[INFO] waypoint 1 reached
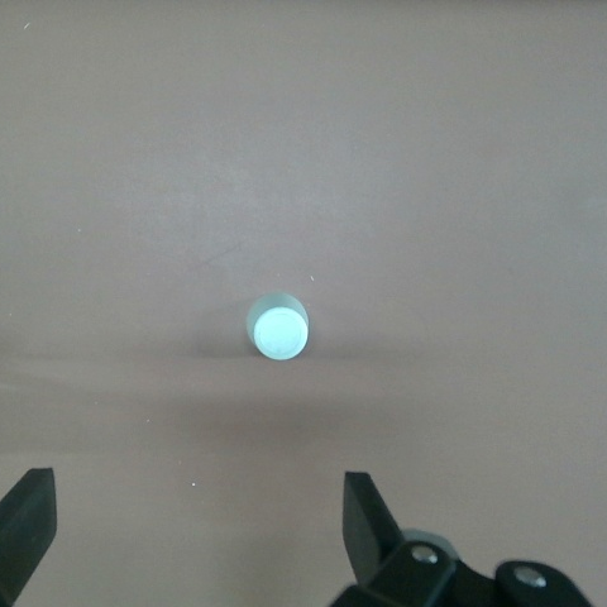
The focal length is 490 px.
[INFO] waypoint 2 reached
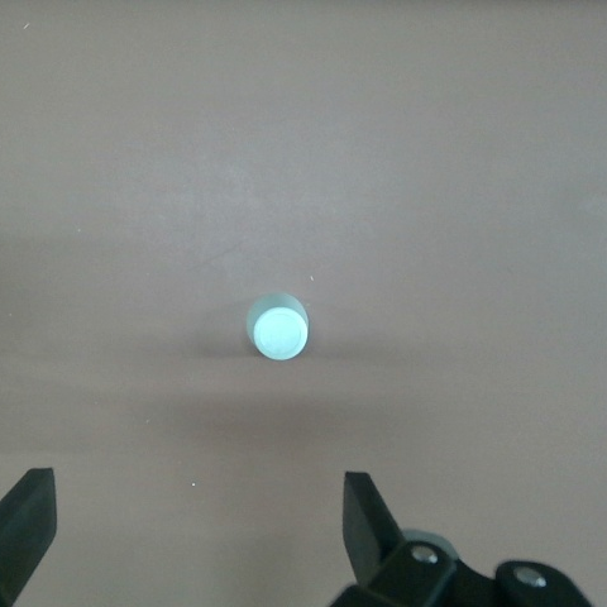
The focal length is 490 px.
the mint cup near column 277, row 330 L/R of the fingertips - right
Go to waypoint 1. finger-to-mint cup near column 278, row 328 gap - 35 cm
